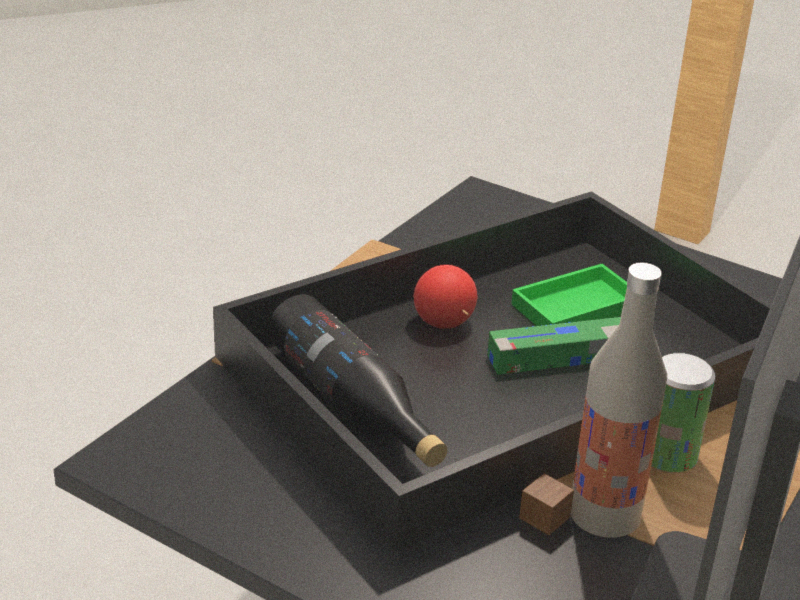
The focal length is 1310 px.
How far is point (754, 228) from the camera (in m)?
3.275
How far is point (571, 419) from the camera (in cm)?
141.3
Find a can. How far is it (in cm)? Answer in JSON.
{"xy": [683, 413], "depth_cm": 140.7}
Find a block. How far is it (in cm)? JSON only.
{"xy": [546, 504], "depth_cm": 135.0}
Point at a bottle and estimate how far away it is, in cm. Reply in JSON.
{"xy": [621, 416], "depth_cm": 128.1}
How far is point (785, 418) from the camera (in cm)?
108.7
